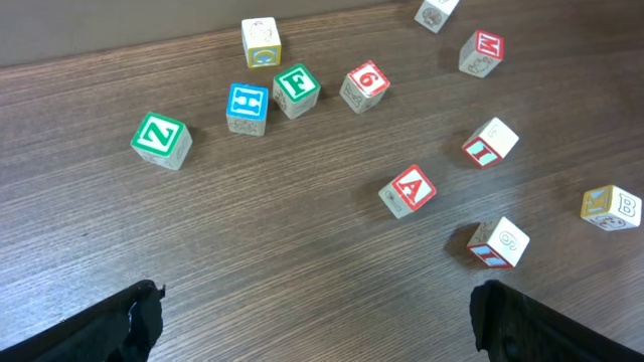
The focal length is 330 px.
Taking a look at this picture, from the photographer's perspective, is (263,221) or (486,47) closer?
(263,221)

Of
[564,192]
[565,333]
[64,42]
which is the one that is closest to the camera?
[565,333]

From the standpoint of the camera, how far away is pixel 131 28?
0.28 metres

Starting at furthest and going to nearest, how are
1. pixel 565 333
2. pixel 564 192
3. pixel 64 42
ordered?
pixel 564 192 > pixel 64 42 > pixel 565 333

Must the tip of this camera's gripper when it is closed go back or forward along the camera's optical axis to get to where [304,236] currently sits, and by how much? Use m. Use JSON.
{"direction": "forward", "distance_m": 0.173}

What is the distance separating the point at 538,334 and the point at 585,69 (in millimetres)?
440

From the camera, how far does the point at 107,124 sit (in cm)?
27.0

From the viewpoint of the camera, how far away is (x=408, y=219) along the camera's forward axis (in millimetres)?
287

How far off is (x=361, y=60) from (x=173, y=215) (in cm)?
23.0

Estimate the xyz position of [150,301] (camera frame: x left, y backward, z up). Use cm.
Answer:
(4.8, -9.0, -3.3)

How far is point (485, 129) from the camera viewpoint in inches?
11.54

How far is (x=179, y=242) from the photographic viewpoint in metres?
0.25

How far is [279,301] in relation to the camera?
9.84 inches

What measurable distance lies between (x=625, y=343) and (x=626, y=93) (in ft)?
0.92

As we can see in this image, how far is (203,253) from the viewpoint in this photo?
25.1 cm

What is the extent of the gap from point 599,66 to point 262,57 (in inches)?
15.71

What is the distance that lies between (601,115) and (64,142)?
53.4 centimetres

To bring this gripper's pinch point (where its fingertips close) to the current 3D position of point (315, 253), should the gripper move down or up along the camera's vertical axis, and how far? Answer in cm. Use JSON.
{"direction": "down", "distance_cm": 2.5}

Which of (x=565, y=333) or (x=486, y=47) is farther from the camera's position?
(x=486, y=47)

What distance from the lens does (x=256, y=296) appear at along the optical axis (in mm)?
248

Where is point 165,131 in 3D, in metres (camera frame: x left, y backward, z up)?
(0.118, -0.244, 0.038)

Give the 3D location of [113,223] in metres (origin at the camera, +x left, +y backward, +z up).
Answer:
(0.160, -0.247, -0.032)

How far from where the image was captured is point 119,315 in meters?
0.08

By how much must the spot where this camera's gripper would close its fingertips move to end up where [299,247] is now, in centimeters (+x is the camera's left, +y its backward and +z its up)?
(1.8, -16.9, -2.0)

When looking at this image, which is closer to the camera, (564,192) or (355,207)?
(355,207)

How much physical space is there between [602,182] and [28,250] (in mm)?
515

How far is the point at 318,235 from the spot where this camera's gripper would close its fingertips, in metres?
0.17
